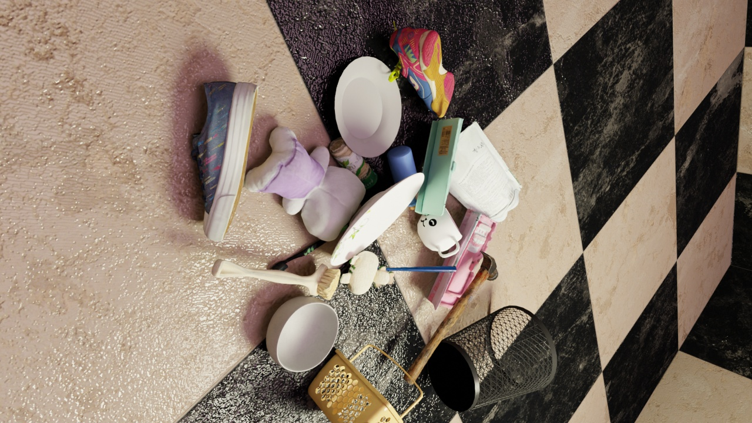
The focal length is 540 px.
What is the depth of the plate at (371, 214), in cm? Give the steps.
Edges: (330, 265), (422, 173)
True size across the line of sight ~ 23.4 cm
Size in pixels = sqrt((422 - 330)**2 + (265 - 173)**2) = 130 px
Distance from the camera = focal length * true size / size in pixels = 540 * 23.4 / 130 = 97.2 cm
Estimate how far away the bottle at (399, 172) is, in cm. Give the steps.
Edges: (397, 146), (414, 206)
True size across the line of sight ~ 12.3 cm
Size in pixels = sqrt((414 - 397)**2 + (206 - 146)**2) = 62 px
Distance from the camera = focal length * true size / size in pixels = 540 * 12.3 / 62 = 107.1 cm
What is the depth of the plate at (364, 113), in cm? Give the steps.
Edges: (367, 56), (367, 157)
True size across the line of sight ~ 17.8 cm
Size in pixels = 157 - 56 = 101 px
Distance from the camera = focal length * true size / size in pixels = 540 * 17.8 / 101 = 95.2 cm
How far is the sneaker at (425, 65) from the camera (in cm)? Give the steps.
Edges: (436, 31), (436, 114)
True size across the line of sight ~ 15.5 cm
Size in pixels = 114 - 31 = 83 px
Distance from the camera = focal length * true size / size in pixels = 540 * 15.5 / 83 = 100.8 cm
